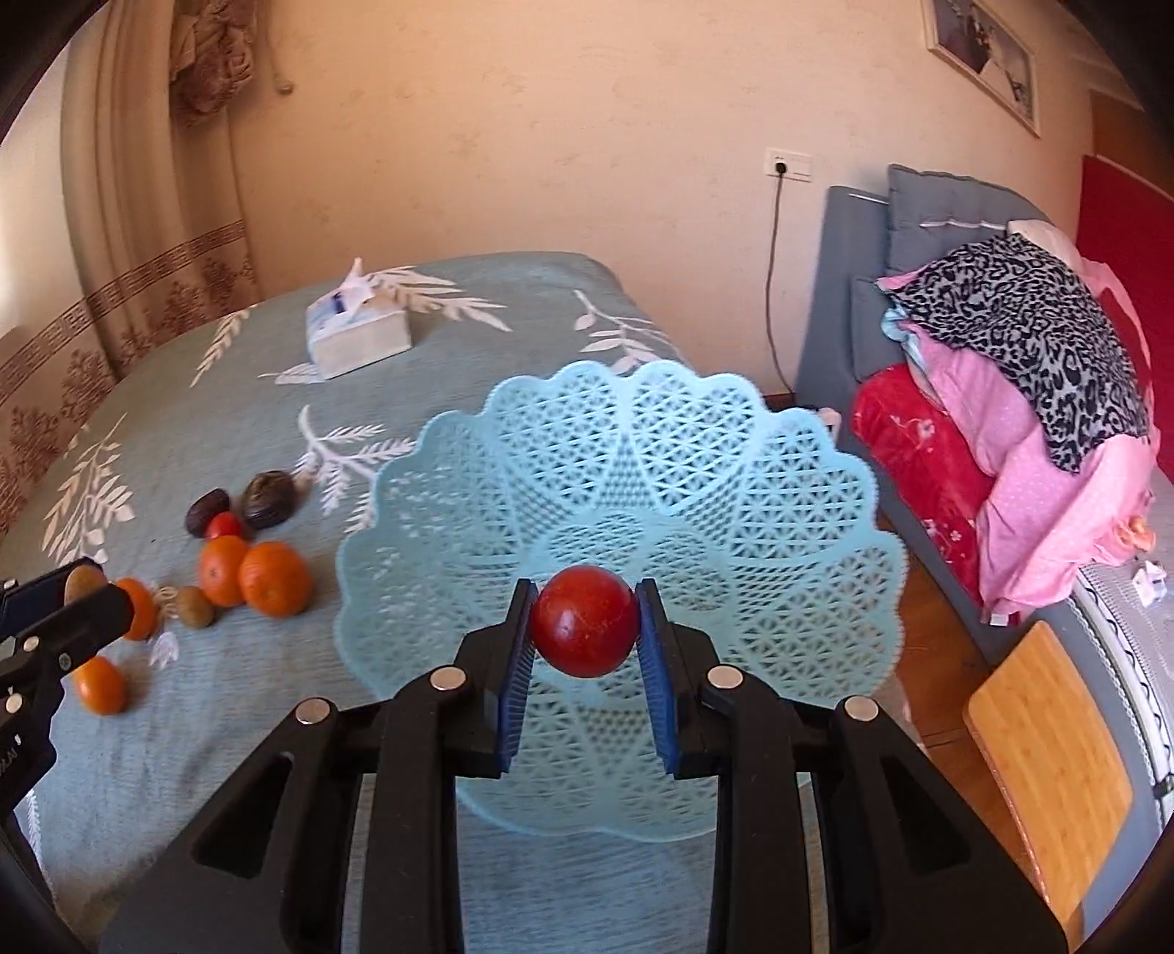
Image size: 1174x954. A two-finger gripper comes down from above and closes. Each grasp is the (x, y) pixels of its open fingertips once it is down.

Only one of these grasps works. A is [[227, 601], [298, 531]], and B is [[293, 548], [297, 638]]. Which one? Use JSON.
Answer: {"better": "B", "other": "slips"}

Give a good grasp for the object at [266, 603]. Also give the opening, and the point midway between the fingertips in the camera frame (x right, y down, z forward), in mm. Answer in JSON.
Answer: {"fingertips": [[247, 631], [324, 556]], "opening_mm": 61, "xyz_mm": [-153, 58, 192]}

